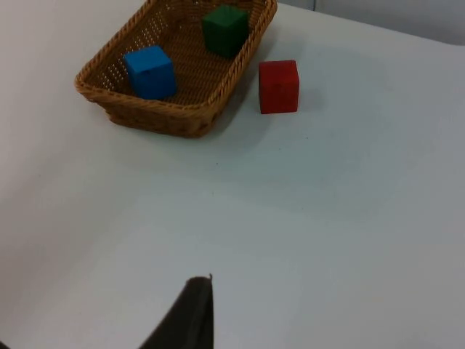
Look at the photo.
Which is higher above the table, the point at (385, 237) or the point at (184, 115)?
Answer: the point at (184, 115)
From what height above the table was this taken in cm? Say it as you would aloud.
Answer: thirty-nine centimetres
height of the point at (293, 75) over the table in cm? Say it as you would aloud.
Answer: five centimetres
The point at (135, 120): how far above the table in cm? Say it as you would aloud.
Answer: two centimetres
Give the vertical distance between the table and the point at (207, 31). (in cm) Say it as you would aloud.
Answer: four centimetres
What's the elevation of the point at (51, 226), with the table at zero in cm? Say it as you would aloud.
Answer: zero centimetres
